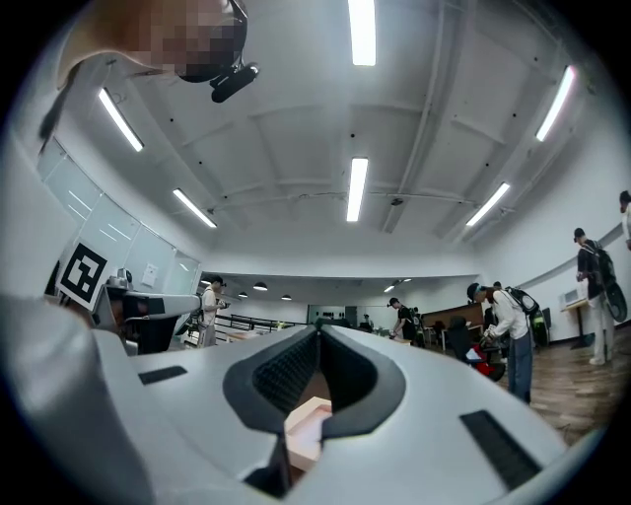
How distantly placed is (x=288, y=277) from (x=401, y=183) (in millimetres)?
3182

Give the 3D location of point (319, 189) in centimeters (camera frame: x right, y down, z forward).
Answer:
(2.4, -136.1, 304.9)

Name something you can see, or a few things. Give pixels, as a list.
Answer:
- box (308, 427)

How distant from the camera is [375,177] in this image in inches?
101.54

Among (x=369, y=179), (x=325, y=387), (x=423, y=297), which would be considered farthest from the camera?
(x=423, y=297)

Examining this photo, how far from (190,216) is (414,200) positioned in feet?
18.947

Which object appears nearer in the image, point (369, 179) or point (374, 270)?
point (369, 179)

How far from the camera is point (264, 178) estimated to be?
2837mm

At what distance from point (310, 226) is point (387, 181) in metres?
2.247

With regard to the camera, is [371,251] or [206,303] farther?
[371,251]

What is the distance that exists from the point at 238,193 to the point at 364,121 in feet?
9.966

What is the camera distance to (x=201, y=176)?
253.4 cm

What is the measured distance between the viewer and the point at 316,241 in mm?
3828

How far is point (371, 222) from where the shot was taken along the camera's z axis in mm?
3776

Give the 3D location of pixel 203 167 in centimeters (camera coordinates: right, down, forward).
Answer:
(-248.3, -185.7, 247.0)

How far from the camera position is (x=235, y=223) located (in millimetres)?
3915

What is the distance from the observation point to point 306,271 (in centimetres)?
349.8

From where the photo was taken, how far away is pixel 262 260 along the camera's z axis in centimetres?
374.7
